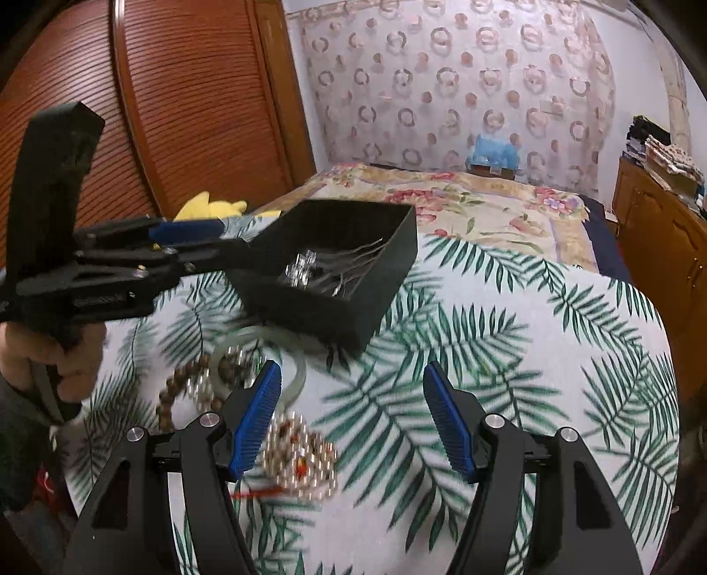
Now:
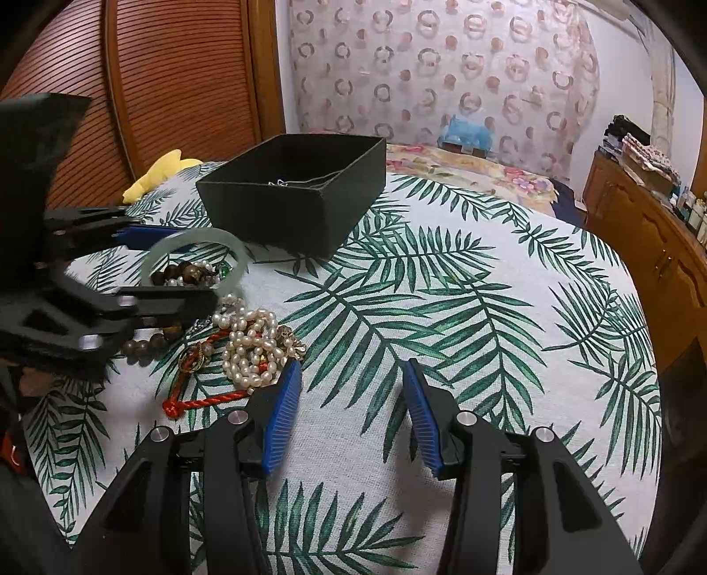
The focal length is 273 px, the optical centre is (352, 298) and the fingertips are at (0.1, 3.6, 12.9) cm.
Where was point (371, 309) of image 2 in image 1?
[402, 412]
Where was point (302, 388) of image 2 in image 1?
[335, 488]
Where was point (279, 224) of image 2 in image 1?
[311, 320]
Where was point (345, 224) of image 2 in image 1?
[377, 315]
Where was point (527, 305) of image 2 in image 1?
[556, 393]
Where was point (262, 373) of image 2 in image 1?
[300, 477]
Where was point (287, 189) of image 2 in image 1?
[320, 295]
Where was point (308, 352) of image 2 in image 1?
[342, 455]
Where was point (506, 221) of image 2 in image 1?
[541, 287]
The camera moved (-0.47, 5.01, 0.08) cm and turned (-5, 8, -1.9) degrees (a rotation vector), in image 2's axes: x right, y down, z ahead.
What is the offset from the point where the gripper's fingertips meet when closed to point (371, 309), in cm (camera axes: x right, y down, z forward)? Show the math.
Same point in image 1: (402, 412)
Lens distortion: too large to triangulate
Depth ≈ 16.4 cm
Right of the camera = (x - centre x) * depth / focal length = (371 - 352) * 16.4 / 273 = 1.1 cm
Down from the camera = (y - centre y) * depth / focal length = (309 - 298) * 16.4 / 273 = 0.7 cm
Offset = (right, down, depth) - fingertips = (1.1, 0.7, 16.4) - (0.1, 3.6, 12.9) = (1.0, -2.9, 3.5) cm
If I closed now, would that point be between the fingertips? no
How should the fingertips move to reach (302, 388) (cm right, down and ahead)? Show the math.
Same point in image 1: (335, 488)
Lens distortion: too large to triangulate
Depth ≈ 13.1 cm
Right of the camera ≈ -2.5 cm
Down from the camera ≈ 4.5 cm
Offset = (right, down, depth) - fingertips = (-2.5, 4.5, 13.1) - (0.1, 3.6, 12.9) = (-2.6, 0.9, 0.2) cm
If I closed now, would that point be between the fingertips? maybe
